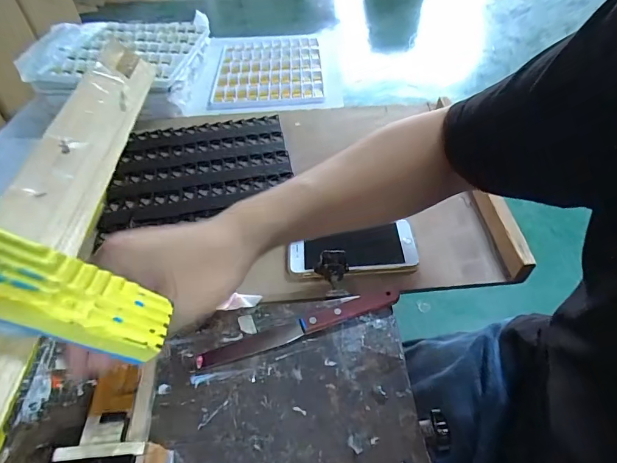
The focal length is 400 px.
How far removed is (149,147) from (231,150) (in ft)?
0.444

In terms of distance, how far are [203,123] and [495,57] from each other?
88.84 inches

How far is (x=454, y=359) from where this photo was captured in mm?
426

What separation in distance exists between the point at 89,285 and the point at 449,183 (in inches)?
13.71

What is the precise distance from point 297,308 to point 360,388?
0.091 m

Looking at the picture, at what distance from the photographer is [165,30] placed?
82.2 centimetres

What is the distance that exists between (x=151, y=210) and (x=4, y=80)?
911 mm

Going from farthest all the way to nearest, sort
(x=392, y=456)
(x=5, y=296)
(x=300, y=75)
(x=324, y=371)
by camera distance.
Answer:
(x=300, y=75)
(x=324, y=371)
(x=392, y=456)
(x=5, y=296)

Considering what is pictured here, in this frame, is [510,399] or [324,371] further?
[510,399]

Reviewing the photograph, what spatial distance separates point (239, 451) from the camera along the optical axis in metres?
0.292

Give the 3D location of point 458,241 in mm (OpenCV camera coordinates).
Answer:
(193, 13, 497)

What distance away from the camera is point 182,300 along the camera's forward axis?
0.275 meters

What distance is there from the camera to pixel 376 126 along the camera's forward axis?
67.7cm

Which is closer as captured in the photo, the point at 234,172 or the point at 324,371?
the point at 324,371

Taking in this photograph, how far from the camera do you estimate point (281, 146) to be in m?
0.635

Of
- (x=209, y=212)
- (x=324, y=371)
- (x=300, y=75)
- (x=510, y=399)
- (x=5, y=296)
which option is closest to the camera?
(x=5, y=296)

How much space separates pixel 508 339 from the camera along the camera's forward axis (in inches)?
17.41

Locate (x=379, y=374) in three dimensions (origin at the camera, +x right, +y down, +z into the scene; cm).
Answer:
(5.9, 11.8, 32.5)

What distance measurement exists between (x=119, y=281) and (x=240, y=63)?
0.827m

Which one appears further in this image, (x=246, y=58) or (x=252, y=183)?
(x=246, y=58)

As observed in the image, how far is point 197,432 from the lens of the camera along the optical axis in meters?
0.302

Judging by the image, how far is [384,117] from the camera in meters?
0.687

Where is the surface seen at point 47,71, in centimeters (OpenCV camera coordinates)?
(-41.8, -25.8, 67.3)
